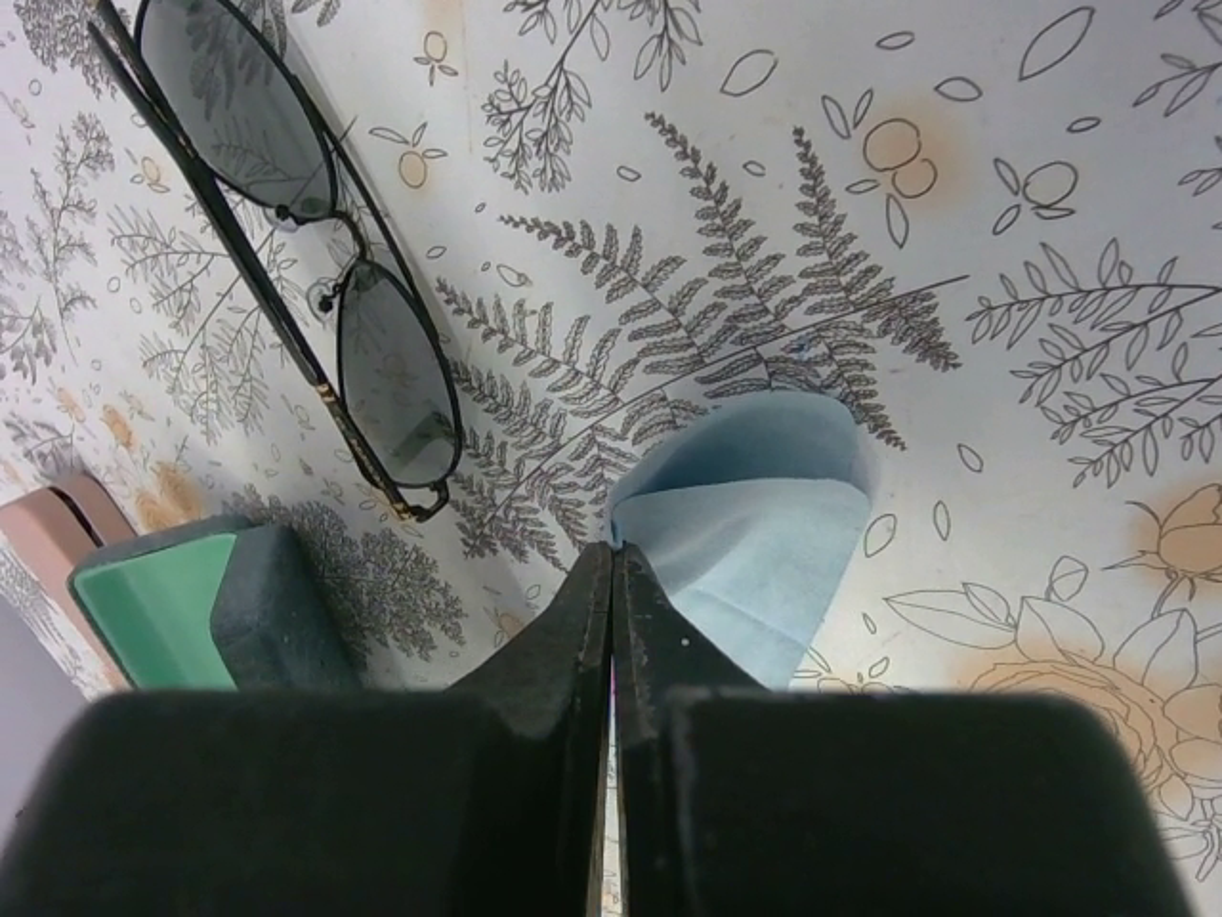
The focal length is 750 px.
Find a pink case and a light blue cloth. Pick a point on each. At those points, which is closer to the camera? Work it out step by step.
Pink case: at (65, 520), depth ≈ 35.1 cm
Light blue cloth: at (745, 511), depth ≈ 16.5 cm
Depths: 16.5 < 35.1
Closer: light blue cloth
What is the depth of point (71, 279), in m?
0.279
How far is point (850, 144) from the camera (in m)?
0.122
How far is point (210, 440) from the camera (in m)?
0.285
